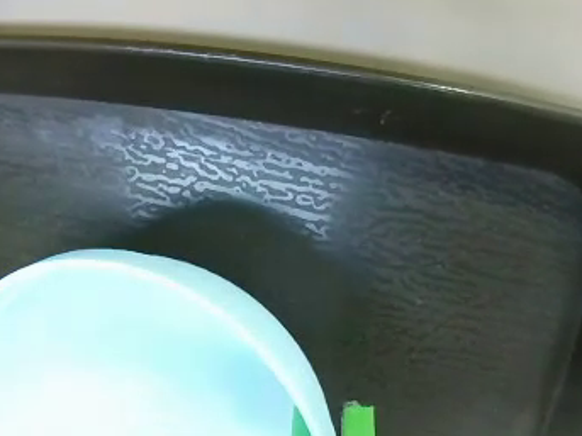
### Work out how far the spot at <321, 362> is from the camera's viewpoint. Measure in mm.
187 mm

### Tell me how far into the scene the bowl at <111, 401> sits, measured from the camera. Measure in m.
0.158 m

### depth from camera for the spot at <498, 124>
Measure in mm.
147 mm

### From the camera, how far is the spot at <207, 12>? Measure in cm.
16.9 cm

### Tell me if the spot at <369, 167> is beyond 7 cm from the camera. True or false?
True

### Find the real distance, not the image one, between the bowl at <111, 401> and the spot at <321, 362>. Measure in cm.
6.6 cm

